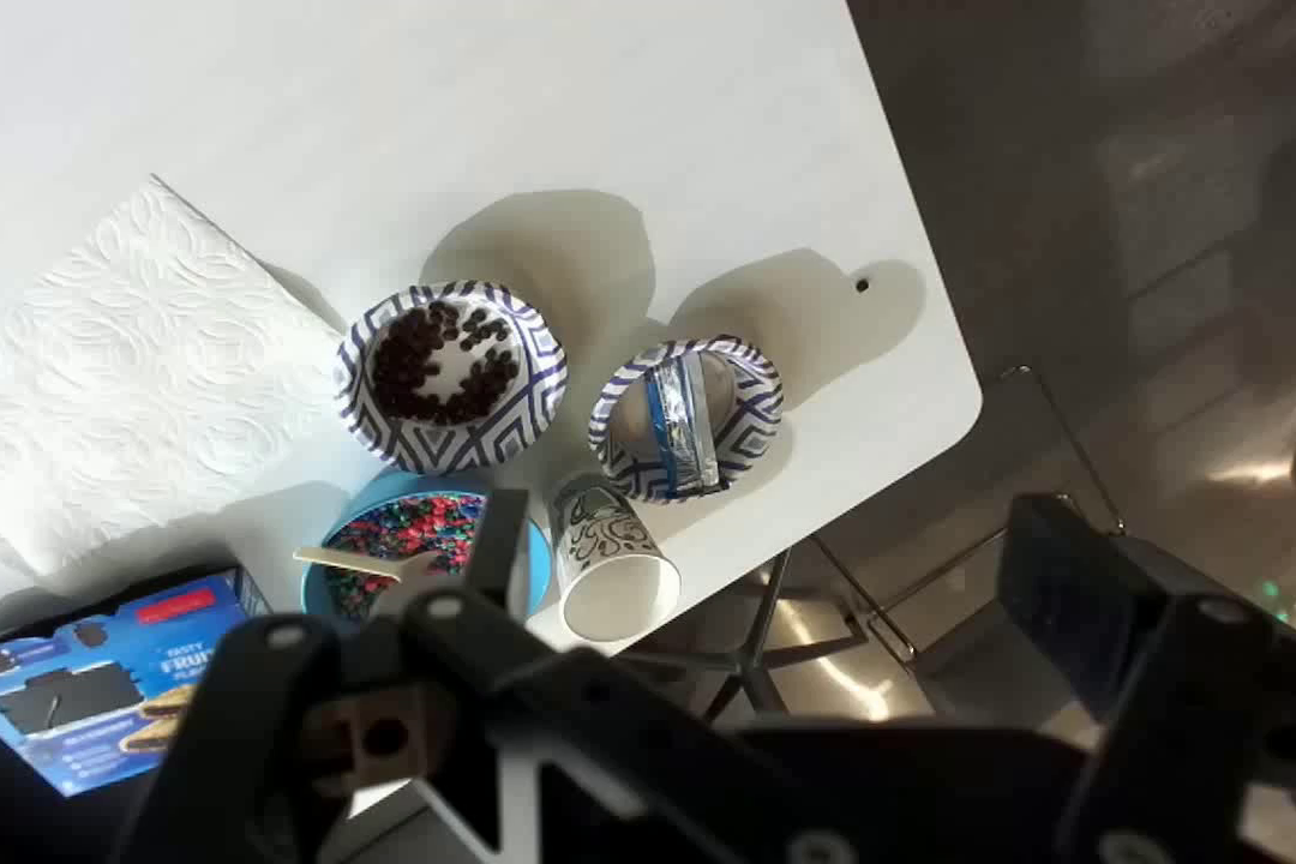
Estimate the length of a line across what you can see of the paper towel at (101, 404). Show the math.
Real span ≈ 17.6 cm
Opposite edges: (14, 308), (200, 513)
Span in the image = √((200 − 14)² + (513 − 308)²) = 277 px
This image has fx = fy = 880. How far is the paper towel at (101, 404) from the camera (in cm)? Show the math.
Distance from the camera = focal length × real span / span in the image = 880 × 17.6 / 277 = 55.9 cm
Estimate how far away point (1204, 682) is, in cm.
9.5
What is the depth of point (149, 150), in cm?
47.4
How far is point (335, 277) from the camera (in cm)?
54.3
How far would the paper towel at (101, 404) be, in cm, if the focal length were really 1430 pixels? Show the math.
Distance from the camera = focal length × real span / span in the image = 1430 × 17.6 / 277 = 90.9 cm
